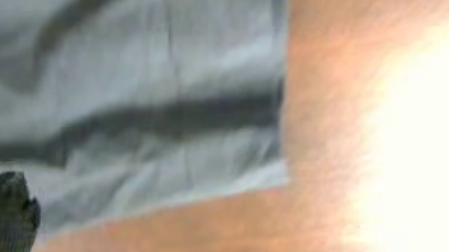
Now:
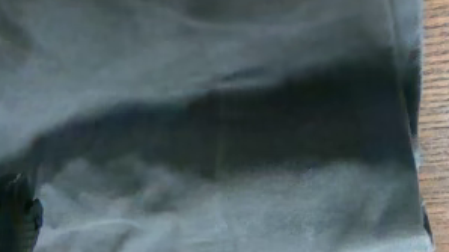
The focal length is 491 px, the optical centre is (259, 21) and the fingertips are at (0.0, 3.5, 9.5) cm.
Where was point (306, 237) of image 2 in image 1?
[226, 170]
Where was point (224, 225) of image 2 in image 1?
[184, 166]
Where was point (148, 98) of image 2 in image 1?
[140, 102]
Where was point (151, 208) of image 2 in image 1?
[144, 159]
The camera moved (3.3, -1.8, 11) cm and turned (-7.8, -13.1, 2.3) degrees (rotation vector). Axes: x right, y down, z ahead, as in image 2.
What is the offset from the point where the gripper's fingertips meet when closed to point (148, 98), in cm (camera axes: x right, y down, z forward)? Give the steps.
Match in image 1: (140, 102)
Lens distortion: small
Corrected for the turn = (140, 102) rotated by (7.8, 13.1, -2.3) degrees = (257, 35)
Disparity in x = 257 − 148 = 109 px
Pixels from centre = 257 − 259 = -2 px
Depth = (focal length × move right − pixels from centre × move ahead) ÷ disparity = (491 × 3.3 − (-2) × 11) ÷ 109 = (1620.3 − (-22)) ÷ 109 = 1642.3 ÷ 109 = 15.1 cm
Right of the camera = (x − centre x) × depth ÷ focal length = (148 − 259) × 15.1 ÷ 491 = -3.4 cm
Down from the camera = (y − centre y) × depth ÷ focal length = (98 − 21) × 15.1 ÷ 491 = 2.4 cm
Offset = (right, down, depth) − fingertips = (-3.4, 2.4, 15.1) − (0.0, 3.5, 9.5) = (-3.4, -1.1, 5.6) cm
Would closing now pinch that exact spot? no
